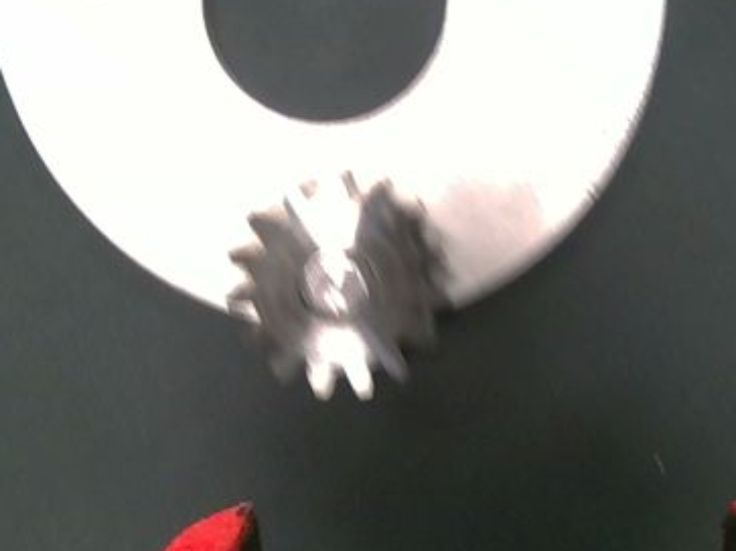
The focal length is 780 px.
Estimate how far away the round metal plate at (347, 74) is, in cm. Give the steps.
Physical span ~ 13.3 cm
Endpoints: (6, 80), (653, 70)
Span in the image = sqrt((653 - 6)**2 + (80 - 70)**2) = 647 px
Depth = focal length * physical span / span in the image = 780 * 13.3 / 647 = 16.0 cm
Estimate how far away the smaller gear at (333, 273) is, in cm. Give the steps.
Physical span ~ 3.7 cm
Endpoints: (291, 197), (390, 374)
Span in the image = sqrt((390 - 291)**2 + (374 - 197)**2) = 203 px
Depth = focal length * physical span / span in the image = 780 * 3.7 / 203 = 14.2 cm
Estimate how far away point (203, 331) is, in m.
0.18
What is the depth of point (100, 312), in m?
0.18
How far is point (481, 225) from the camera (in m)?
0.17
